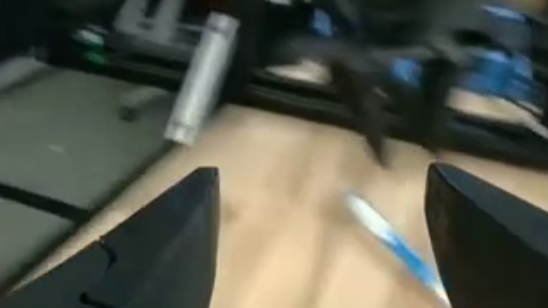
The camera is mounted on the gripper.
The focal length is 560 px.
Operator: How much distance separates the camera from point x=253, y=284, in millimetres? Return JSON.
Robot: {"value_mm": 410}
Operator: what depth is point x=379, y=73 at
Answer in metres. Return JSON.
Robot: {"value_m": 0.379}
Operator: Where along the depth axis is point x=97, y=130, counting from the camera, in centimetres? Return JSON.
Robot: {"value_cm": 59.6}
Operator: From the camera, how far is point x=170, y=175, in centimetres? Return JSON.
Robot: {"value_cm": 52.6}
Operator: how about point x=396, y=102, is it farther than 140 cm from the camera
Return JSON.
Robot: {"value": false}
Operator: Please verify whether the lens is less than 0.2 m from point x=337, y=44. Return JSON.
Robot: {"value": false}
